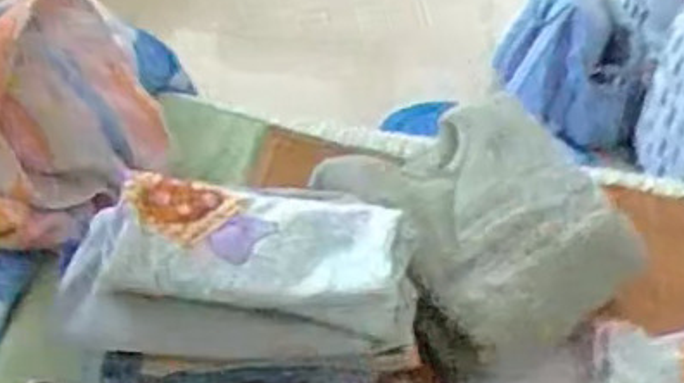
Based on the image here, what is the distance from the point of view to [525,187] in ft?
3.48

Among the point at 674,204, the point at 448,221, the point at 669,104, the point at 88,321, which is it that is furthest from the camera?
the point at 669,104

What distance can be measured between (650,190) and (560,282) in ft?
1.08

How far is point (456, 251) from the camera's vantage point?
96.0 centimetres

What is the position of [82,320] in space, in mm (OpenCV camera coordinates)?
(-210, 104, 787)

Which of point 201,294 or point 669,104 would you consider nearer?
point 201,294

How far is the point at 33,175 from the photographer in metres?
1.04

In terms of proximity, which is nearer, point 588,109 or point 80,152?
point 80,152

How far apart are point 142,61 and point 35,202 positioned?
0.32 m

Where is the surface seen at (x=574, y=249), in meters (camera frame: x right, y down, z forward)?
(0.232, 0.058, 0.998)

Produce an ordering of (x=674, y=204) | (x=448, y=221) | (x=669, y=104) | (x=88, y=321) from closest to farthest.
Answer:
(x=88, y=321), (x=448, y=221), (x=674, y=204), (x=669, y=104)

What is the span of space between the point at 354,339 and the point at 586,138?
3.804ft

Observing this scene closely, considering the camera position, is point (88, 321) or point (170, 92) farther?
point (170, 92)

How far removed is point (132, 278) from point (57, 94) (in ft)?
1.06

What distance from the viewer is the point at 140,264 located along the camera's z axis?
80.1cm

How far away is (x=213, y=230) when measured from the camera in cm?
84.4

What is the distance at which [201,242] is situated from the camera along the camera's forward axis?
0.84 m

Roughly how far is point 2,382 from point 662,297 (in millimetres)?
772

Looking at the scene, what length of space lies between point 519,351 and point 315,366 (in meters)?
0.23

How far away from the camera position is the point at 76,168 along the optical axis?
3.397ft

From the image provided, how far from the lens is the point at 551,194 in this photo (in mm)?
1051

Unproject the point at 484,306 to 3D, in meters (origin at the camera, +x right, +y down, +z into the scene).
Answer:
(0.133, 0.108, 0.931)

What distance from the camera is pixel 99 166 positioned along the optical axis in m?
1.03
